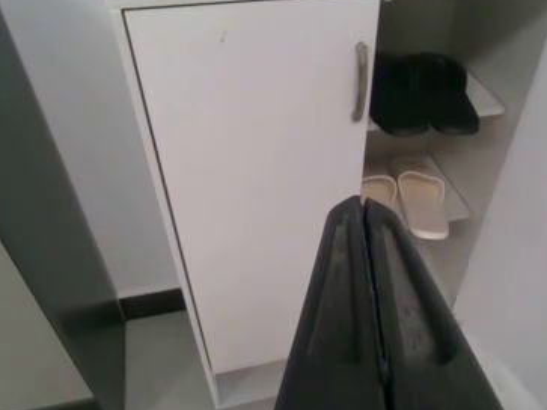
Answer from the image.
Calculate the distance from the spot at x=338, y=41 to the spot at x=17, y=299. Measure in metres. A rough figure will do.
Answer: It comes to 0.45 metres.
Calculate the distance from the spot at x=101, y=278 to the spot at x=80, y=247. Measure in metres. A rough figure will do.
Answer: It comes to 0.11 metres.
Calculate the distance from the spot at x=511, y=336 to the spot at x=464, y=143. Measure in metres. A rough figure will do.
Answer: It comes to 0.31 metres.
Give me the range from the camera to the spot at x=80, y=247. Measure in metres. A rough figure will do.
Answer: Somewhere near 0.79 metres.
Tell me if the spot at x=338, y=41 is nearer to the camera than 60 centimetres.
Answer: yes
